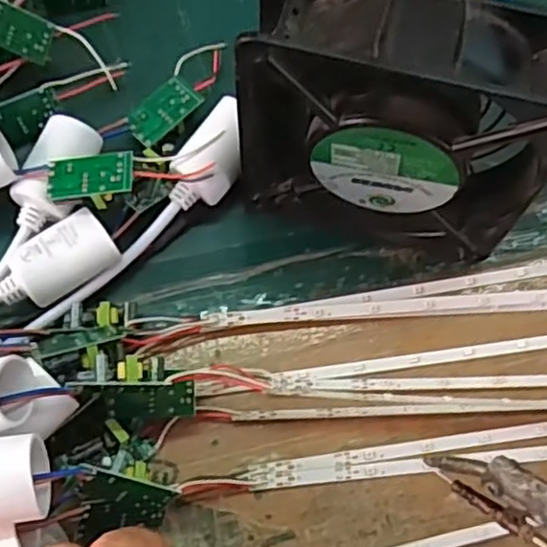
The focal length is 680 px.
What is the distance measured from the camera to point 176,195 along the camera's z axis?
12.59 inches

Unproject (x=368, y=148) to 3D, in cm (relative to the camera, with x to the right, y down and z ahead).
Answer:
(3.6, -4.7, 26.5)

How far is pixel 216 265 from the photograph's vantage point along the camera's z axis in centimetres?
32.7

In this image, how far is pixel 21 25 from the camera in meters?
0.339

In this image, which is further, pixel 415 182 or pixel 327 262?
pixel 327 262

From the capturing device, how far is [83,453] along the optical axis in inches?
10.63

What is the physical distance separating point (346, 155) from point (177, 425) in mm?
133

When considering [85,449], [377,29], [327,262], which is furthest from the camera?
[327,262]

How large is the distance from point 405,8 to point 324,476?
0.181 m

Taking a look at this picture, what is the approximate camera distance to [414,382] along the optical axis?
296 mm

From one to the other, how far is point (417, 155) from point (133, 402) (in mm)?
150

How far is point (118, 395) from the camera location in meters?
0.277

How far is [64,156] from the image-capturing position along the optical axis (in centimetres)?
31.4

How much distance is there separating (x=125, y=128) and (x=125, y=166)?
4.3 cm

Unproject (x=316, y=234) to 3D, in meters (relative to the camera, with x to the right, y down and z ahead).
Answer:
(0.021, -0.019, 0.332)

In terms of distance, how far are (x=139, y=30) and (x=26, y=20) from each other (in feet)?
0.203

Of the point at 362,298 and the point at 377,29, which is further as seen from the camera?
the point at 362,298

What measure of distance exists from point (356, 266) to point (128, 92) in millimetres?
148

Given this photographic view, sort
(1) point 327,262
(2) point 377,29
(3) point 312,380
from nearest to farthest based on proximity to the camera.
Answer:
1. (2) point 377,29
2. (3) point 312,380
3. (1) point 327,262

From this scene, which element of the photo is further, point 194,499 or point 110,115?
point 110,115

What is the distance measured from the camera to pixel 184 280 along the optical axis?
1.061ft

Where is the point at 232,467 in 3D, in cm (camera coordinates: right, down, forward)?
(-1.8, 8.3, 28.5)

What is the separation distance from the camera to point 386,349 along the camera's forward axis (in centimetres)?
30.7
